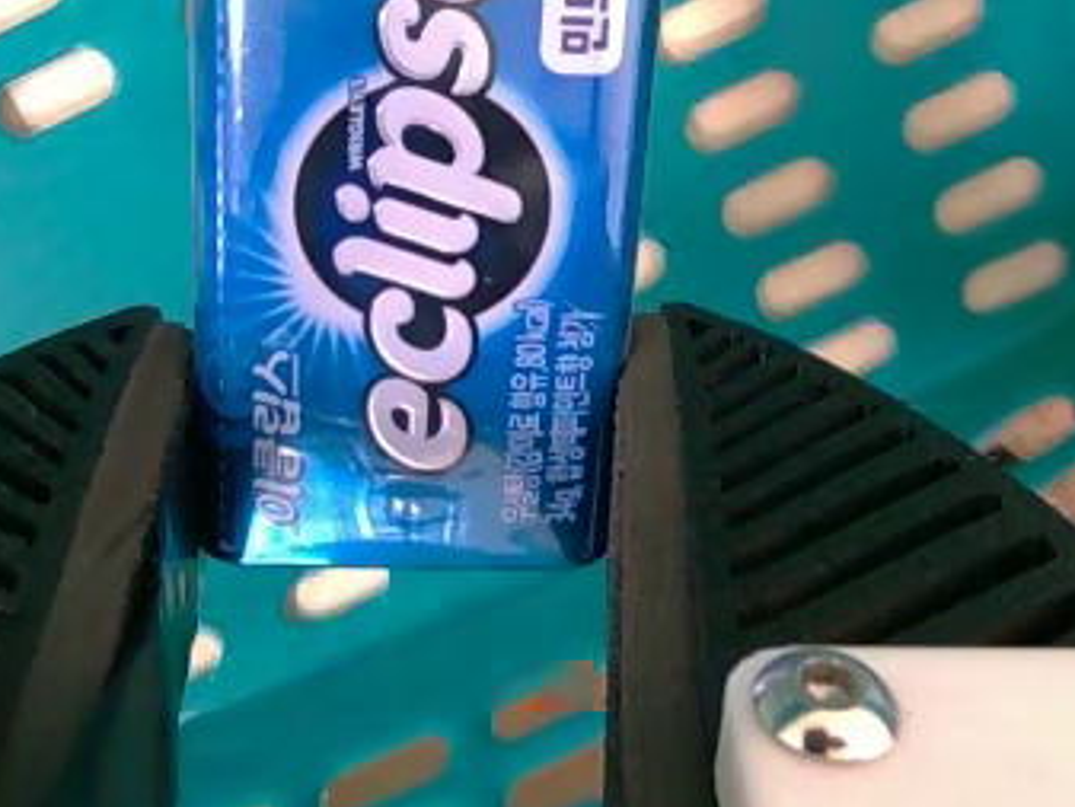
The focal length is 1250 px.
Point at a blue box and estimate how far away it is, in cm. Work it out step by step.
Position in the image: (422, 27)
Opposite edges: (196, 116), (645, 116)
Size in pixels = 645 - 196 = 449 px
Actual size: about 3.8 cm
Distance from the camera = focal length * actual size / size in pixels = 1250 * 3.8 / 449 = 10.6 cm
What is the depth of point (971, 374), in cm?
24.7
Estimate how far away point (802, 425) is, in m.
0.102
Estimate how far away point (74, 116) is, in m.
0.224
